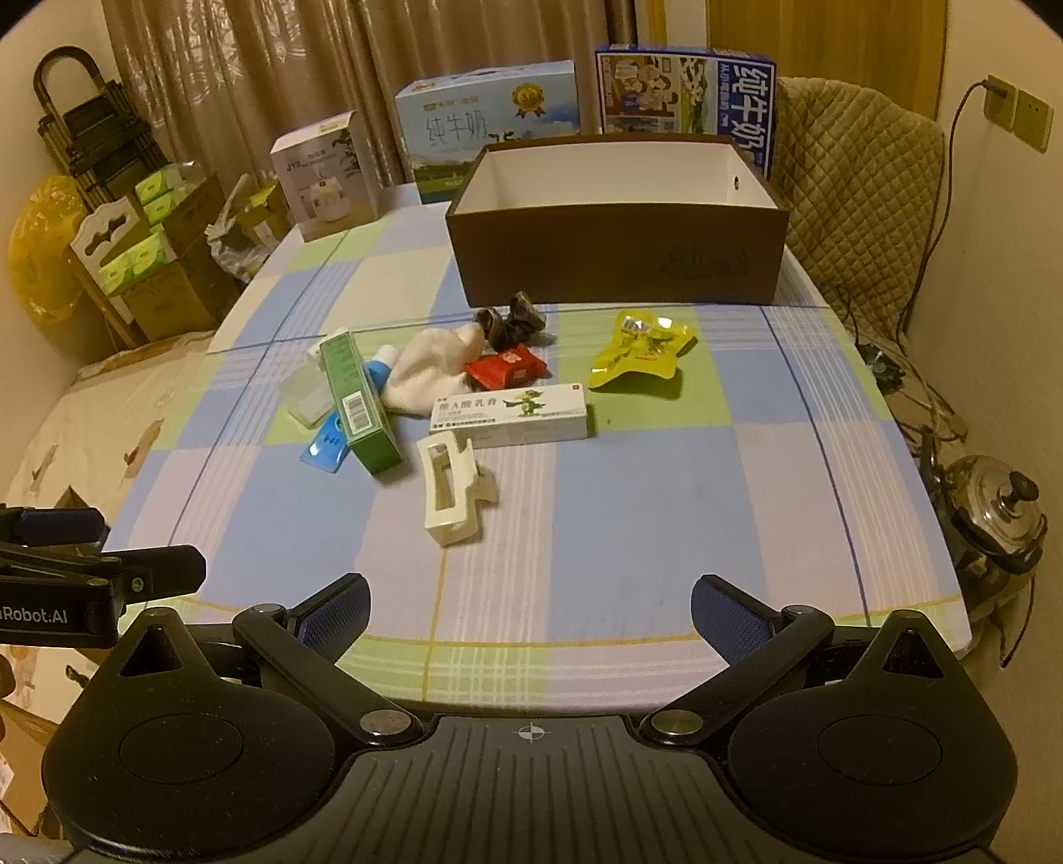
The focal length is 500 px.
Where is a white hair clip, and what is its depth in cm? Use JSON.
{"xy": [452, 487], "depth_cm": 36.3}
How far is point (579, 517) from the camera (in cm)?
35.0
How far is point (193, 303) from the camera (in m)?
1.075
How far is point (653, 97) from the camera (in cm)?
58.9
